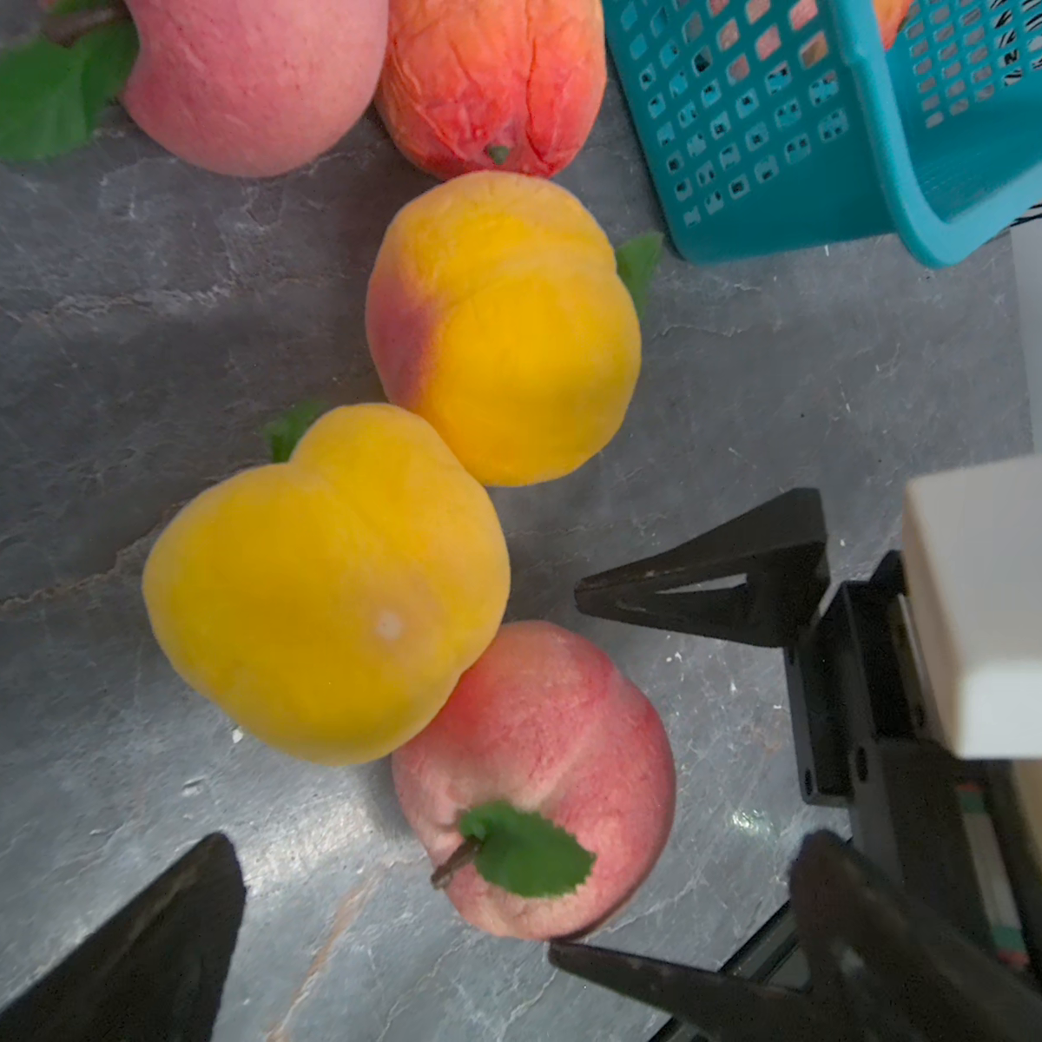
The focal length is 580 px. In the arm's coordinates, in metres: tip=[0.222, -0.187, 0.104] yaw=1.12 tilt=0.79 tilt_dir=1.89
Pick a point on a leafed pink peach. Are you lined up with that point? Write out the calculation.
Leafed pink peach: pixel (535, 775)
Going straight down, the gripper lands at: (325, 723)
Error right in the picture ≈ 0.028 m
Error up in the picture ≈ -0.002 m
Picture right, in the arm's axes = (cos(yaw), sin(yaw)) = (cos(1.12), sin(1.12)) = (0.436, 0.900)
Picture up, in the arm's axes = (-sin(yaw), cos(yaw)) = (-0.900, 0.436)
Move = error right · picture right + error up · picture up = 0.028 · (0.436, 0.900) + (-0.002) · (-0.900, 0.436) = (0.014, 0.024) m
Target = tip + move = (0.222, -0.187) + (0.014, 0.024) = (0.236, -0.163) m
Length of the move = √(0.014² + 0.024²) = 0.028 m
Lined up (within 0.02 m)? 0.028 ≥ 0.02, so no
